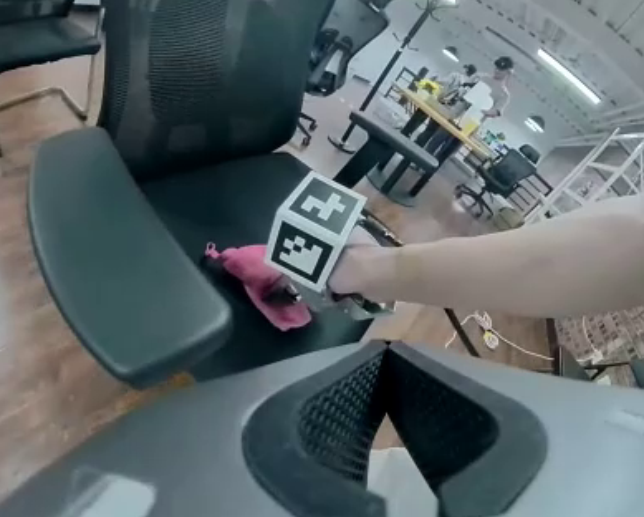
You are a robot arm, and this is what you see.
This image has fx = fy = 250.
how much further is the surface at [250, 106] than the cloth at [255, 290] from the cam
I need it in millimeters. No need to be exact. Just the number. -> 89
how much further is the seat at [212, 196] than the surface at [199, 98] from the cam
I need it in millimeters. No need to be exact. Just the number. -> 86
how much further is the surface at [403, 181] than the surface at [464, 130] from the cam
I need it in millimeters. No need to be exact. Just the number. -> 765
How far are the seat at [212, 196] and the cloth at [255, 290] from each other (millimeters)? No need to be exact. Just the number. -> 209
